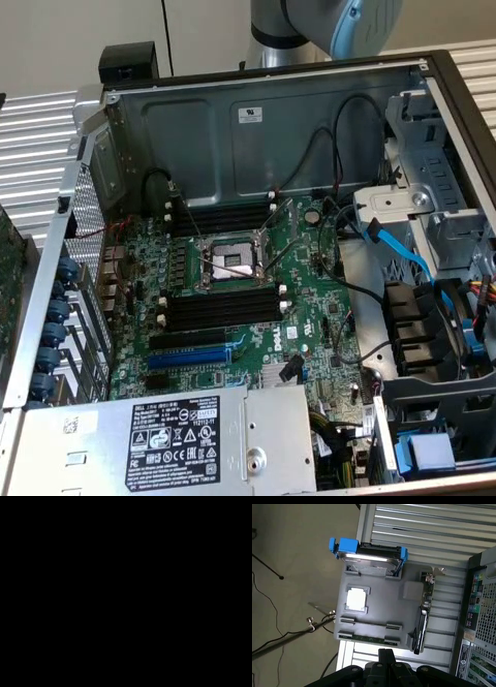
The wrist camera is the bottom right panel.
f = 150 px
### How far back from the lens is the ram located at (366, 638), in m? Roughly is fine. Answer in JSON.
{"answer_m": 0.36}

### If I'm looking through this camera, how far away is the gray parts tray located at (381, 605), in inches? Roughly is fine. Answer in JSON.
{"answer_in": 14}

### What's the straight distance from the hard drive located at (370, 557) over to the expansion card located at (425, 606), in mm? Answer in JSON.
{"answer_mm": 149}

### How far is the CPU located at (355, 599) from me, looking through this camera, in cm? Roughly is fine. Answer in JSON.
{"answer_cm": 35}

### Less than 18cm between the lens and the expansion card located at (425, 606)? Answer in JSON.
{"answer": false}

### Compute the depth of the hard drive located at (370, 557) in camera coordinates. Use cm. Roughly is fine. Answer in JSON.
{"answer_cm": 22}

